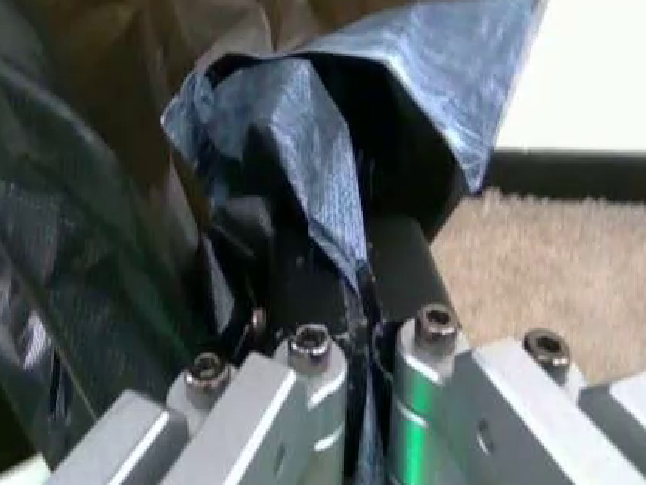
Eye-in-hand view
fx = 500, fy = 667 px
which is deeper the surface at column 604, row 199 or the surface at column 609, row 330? Depth comparison of the surface at column 604, row 199 and the surface at column 609, row 330: the farther is the surface at column 604, row 199.
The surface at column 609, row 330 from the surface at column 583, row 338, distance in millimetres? The distance separating the surface at column 609, row 330 and the surface at column 583, row 338 is roughly 27 mm.
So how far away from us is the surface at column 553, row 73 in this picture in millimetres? From the lens, the surface at column 553, row 73 is about 522 mm away.
